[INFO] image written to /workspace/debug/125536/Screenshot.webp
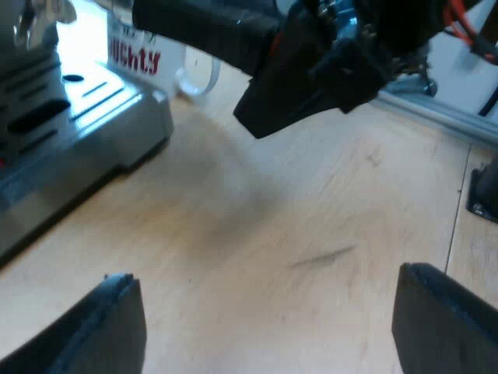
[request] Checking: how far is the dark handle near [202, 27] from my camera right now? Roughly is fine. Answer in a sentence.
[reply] Its depth is about 23 cm.
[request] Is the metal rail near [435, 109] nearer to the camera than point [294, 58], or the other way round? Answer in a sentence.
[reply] That's point [294, 58].
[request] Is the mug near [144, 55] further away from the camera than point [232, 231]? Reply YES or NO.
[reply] YES
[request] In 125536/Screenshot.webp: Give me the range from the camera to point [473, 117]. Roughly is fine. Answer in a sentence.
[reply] It's about 59 cm away.
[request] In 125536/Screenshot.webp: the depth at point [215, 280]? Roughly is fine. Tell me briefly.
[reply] 35 cm or so.
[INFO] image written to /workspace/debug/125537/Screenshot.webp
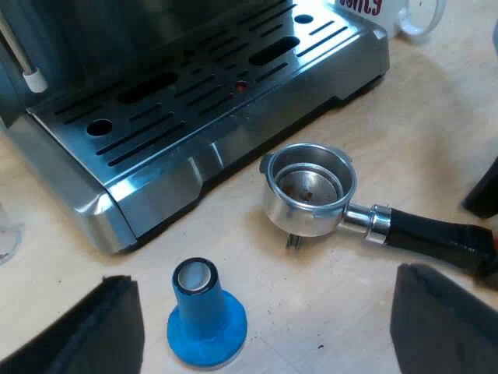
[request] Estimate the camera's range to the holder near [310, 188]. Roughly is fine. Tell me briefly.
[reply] Roughly 33 cm from the viewpoint.
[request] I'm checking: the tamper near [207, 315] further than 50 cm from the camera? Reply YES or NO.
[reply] NO
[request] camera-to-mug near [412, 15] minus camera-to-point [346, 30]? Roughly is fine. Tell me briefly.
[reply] Just about 12 cm.
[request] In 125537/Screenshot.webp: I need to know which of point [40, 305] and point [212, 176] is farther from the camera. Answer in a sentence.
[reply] Point [212, 176] is deeper.
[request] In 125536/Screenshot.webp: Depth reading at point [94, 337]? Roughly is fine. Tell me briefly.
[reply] Close to 9 cm.
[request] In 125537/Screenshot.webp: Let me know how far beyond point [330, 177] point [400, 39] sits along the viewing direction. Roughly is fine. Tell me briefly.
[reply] 20 cm farther.
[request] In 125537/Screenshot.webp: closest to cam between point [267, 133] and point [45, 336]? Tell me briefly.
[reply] Should be point [45, 336].
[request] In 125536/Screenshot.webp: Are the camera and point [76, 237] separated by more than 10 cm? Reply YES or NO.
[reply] YES
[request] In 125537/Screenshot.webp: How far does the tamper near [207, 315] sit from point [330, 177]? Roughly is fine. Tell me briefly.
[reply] About 13 cm apart.
